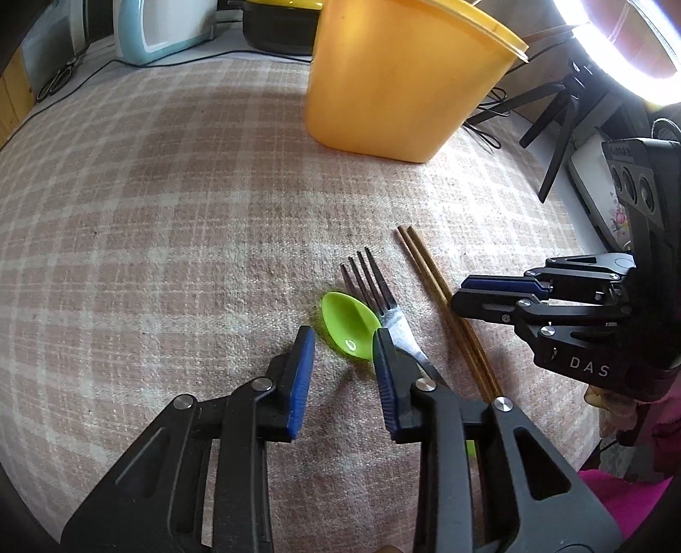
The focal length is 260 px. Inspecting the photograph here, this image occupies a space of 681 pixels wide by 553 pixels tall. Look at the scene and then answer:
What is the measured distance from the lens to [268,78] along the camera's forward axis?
0.215 metres

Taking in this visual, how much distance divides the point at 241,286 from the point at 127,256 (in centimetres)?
7.6

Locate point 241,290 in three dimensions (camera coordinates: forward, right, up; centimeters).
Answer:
(12.9, -5.2, -1.1)

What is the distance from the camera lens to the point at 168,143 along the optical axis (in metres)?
0.152

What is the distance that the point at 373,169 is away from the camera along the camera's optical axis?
19.1cm

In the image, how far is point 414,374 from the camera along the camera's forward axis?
83 millimetres

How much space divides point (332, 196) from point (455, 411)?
145mm

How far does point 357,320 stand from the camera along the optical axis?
0.135m

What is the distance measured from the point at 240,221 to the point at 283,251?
0.107ft

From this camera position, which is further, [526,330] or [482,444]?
[526,330]

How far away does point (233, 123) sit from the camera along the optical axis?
0.576ft

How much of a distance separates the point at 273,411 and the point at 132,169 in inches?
7.39

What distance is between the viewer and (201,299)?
0.121m

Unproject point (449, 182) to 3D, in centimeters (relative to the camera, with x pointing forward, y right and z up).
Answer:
(21.4, 9.7, 7.9)

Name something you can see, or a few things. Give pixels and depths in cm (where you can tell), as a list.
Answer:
- steel fork [375,289]: 14.9 cm
- yellow lid [289,3]
- green spoon [347,325]: 13.3 cm
- pale blue appliance [161,30]
- black tripod [565,136]
- tall yellow tub [395,85]: 13.1 cm

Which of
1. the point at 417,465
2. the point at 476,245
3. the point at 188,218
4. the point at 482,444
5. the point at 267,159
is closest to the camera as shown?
the point at 482,444

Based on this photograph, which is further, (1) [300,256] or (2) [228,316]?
(1) [300,256]

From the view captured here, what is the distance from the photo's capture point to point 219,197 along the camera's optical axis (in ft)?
0.482
